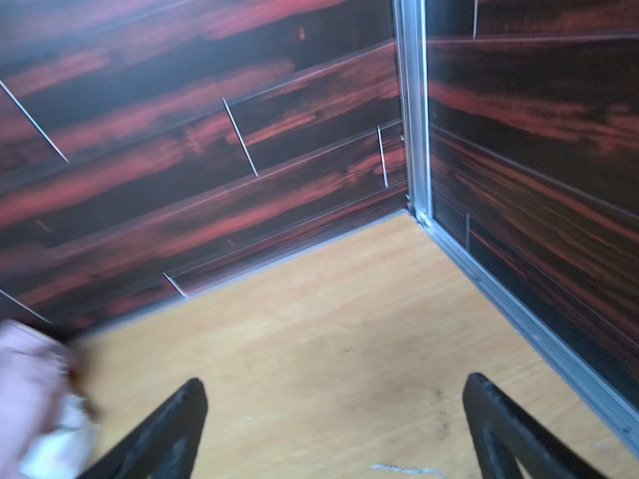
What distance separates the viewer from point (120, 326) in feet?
1.69

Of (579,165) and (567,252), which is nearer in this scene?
(579,165)

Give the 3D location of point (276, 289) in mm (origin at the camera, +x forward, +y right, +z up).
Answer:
(462, -72, -80)

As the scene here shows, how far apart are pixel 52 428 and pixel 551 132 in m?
0.63

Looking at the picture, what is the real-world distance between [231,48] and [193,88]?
0.07 metres

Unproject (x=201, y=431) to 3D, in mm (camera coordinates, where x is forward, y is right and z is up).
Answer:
(97, -41, -63)

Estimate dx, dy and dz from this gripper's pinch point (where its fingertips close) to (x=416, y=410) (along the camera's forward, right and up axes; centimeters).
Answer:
(17.5, 9.6, -11.4)

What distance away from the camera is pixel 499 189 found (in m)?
0.33

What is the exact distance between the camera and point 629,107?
0.18 m

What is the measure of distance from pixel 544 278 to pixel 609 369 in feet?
0.32

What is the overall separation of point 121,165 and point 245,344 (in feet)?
0.99

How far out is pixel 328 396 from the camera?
0.31m

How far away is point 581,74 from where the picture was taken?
0.648 ft

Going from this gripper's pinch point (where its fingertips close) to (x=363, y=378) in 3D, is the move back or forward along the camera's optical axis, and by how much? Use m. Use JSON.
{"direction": "forward", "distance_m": 0.215}

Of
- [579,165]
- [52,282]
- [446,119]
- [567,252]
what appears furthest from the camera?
[52,282]

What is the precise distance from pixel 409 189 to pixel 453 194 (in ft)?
0.32

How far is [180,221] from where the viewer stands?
46.6 centimetres

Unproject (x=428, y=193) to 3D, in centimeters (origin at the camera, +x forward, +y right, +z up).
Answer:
(51.3, 21.4, 8.4)

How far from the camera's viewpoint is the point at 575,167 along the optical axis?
0.740 ft

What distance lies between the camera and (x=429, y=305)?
35.4 centimetres

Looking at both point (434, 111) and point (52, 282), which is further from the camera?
point (52, 282)

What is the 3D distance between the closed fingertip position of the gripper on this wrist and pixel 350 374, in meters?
0.25

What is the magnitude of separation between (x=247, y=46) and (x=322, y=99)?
122 mm

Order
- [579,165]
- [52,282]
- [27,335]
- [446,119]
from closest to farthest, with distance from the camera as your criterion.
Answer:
[579,165] → [446,119] → [27,335] → [52,282]

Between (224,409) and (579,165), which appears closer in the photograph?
(579,165)

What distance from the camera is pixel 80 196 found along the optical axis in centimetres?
41.0

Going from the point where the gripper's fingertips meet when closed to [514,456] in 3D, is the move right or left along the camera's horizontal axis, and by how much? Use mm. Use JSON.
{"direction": "right", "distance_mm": 41}
